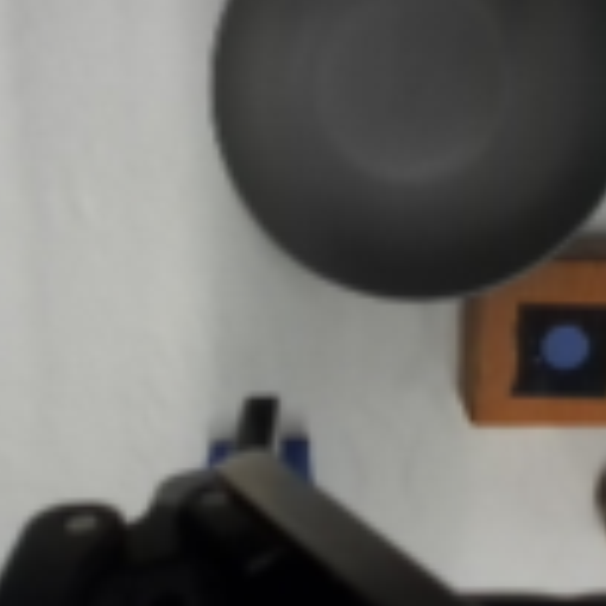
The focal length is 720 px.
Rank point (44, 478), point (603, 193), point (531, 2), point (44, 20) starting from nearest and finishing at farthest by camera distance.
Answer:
point (603, 193), point (531, 2), point (44, 20), point (44, 478)

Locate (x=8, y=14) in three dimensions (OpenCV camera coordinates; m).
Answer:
(-0.143, -0.141, 0.359)

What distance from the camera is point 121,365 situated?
0.410 m

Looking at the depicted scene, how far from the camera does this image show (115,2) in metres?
0.354

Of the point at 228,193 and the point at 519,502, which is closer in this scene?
the point at 228,193

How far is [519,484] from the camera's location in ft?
1.370

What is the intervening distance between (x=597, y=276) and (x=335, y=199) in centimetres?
13.2

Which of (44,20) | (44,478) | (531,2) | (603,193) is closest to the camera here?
(603,193)

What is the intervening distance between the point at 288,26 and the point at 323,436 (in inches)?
8.74

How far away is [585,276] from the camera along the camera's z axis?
34.2 centimetres

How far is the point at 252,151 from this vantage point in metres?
0.329

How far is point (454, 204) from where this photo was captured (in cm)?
35.9

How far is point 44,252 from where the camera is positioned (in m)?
0.393

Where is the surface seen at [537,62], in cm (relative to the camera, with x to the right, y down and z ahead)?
(11.2, -11.5, 34.0)

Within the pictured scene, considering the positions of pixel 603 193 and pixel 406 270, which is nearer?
pixel 603 193

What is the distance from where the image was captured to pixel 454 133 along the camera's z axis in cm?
35.9

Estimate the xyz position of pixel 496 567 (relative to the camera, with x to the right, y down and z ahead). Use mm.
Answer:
(119, 163, 435)

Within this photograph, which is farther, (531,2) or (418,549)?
(418,549)

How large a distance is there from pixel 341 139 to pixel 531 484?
0.228 metres

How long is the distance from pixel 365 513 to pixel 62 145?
269mm

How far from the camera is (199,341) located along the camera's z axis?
403mm

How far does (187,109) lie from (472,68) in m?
0.143

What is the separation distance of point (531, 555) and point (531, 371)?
0.143 metres
